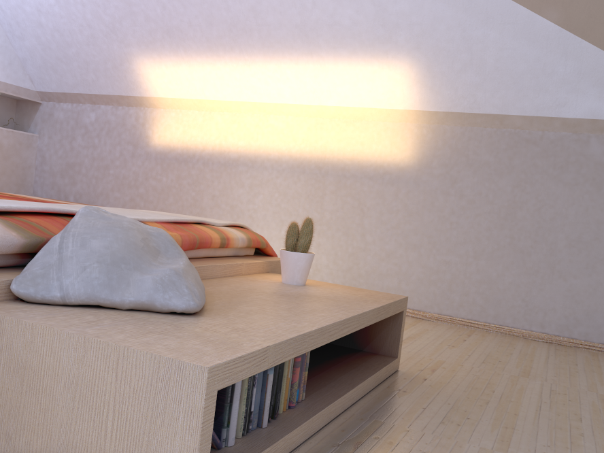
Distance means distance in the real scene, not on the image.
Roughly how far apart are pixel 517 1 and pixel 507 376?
6.26 ft

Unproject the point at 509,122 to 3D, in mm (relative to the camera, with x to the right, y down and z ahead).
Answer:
(1244, -627, 3612)

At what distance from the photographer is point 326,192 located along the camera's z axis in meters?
4.12

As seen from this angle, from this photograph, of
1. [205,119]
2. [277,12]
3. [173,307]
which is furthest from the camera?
[205,119]

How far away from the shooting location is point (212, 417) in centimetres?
113

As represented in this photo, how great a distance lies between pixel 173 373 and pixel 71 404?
10.3 inches

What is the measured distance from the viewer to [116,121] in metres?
4.86

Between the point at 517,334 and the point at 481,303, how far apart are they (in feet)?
0.91

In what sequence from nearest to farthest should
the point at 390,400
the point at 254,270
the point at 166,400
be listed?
the point at 166,400 → the point at 390,400 → the point at 254,270

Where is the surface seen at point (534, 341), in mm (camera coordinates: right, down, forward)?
(1365, 673, 3512)

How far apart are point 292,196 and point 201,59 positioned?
1.14 m

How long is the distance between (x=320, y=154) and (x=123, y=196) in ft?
5.61

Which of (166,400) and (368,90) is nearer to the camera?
(166,400)

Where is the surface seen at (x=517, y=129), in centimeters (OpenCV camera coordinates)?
(130, -58, 362)

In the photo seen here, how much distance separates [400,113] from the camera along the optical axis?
387 cm

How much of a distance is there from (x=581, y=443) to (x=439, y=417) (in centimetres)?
43

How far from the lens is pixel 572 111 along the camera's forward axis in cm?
341

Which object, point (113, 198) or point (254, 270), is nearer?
point (254, 270)

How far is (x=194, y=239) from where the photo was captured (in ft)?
7.53

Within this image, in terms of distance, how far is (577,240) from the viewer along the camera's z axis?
348 cm

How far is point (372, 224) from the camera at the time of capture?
157 inches

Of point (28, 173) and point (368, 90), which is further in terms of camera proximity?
point (28, 173)

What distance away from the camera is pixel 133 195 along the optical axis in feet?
15.7
